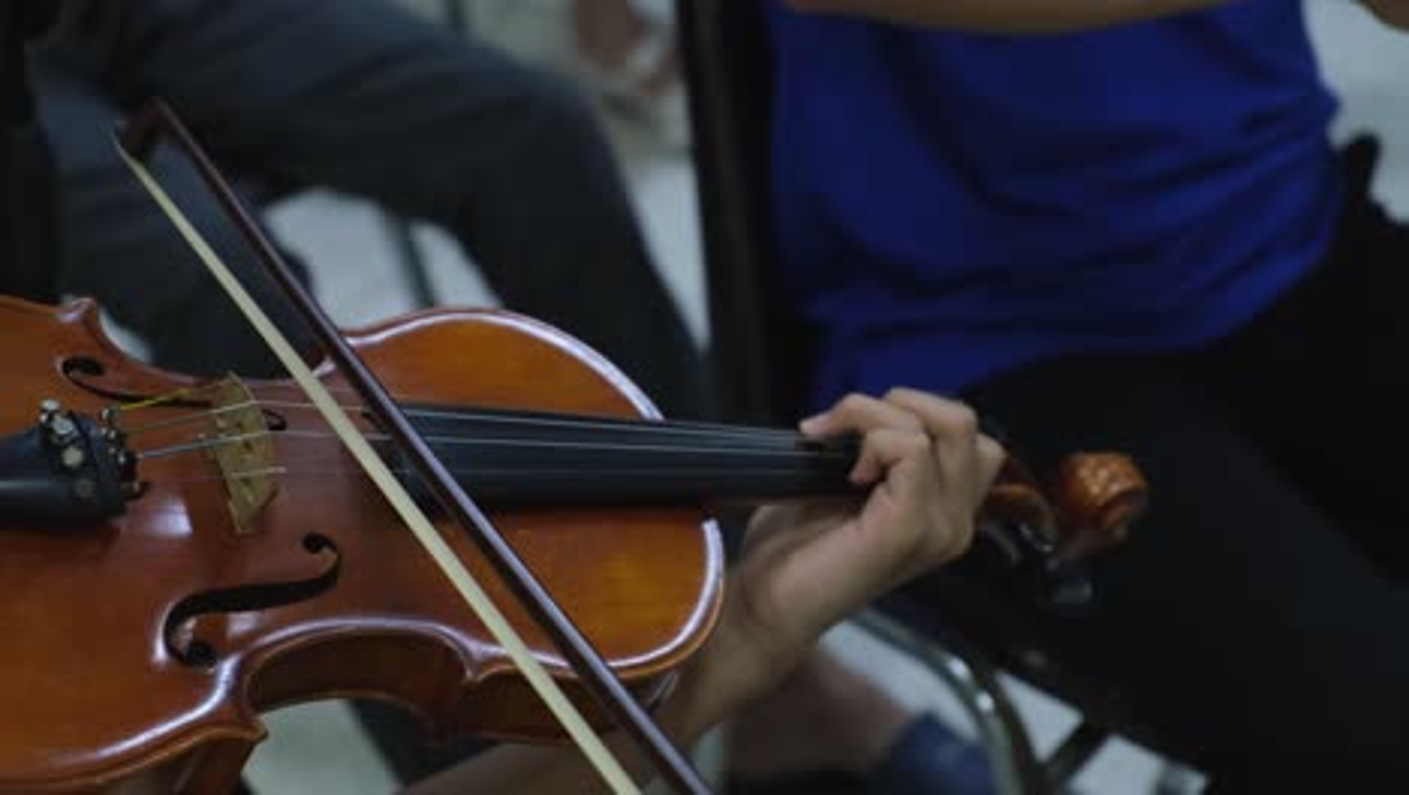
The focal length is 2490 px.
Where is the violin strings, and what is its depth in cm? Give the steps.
Position in the image: (498, 444)
Endpoints: (136, 456), (847, 456)
Apparent size = 847 − 136 = 711 px
Physical size ≈ 26.2 cm
Depth = focal length × physical size ÷ apparent size = 2490 × 26.2 ÷ 711 = 91.8 cm
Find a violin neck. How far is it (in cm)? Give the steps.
Position in the image: (627, 462)
Endpoints: (435, 450), (850, 468)
Apparent size = √((850 − 435)² + (468 − 450)²) = 415 px
Physical size ≈ 15.5 cm
Depth = focal length × physical size ÷ apparent size = 2490 × 15.5 ÷ 415 = 93.0 cm
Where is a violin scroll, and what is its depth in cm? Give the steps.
Position in the image: (1061, 522)
Endpoints: (1004, 567), (1133, 465)
Apparent size = √((1133 − 1004)² + (567 − 465)²) = 164 px
Physical size ≈ 6.7 cm
Depth = focal length × physical size ÷ apparent size = 2490 × 6.7 ÷ 164 = 101.7 cm
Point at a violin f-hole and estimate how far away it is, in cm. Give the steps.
Position in the image: (242, 600)
Endpoints: (167, 645), (341, 555)
Apparent size = √((341 − 167)² + (645 − 555)²) = 196 px
Physical size ≈ 6.7 cm
Depth = focal length × physical size ÷ apparent size = 2490 × 6.7 ÷ 196 = 85.1 cm
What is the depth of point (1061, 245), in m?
1.12
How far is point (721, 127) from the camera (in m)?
1.09
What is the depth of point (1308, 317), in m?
1.16
